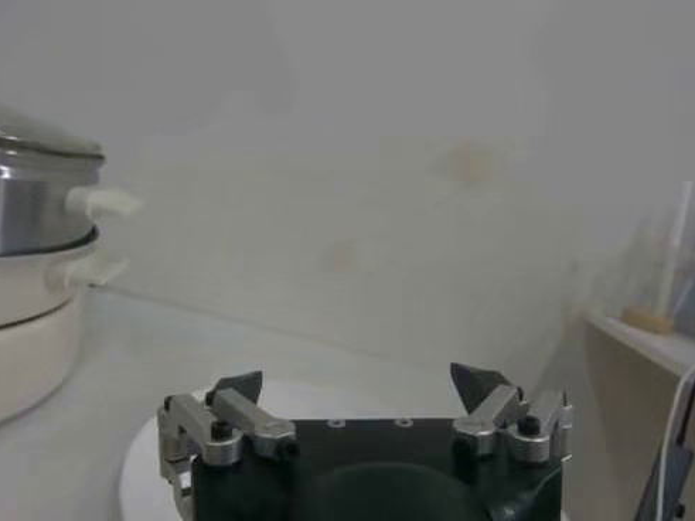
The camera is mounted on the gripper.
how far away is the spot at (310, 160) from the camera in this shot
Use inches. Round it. It's about 27 inches away.
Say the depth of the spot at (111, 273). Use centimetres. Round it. I'd estimate 40 centimetres.
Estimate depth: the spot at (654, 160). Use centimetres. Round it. I'd say 71 centimetres.
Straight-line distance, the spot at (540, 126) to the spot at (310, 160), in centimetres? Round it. Estimated: 34 centimetres.
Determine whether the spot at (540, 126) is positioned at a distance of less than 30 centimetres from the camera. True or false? False
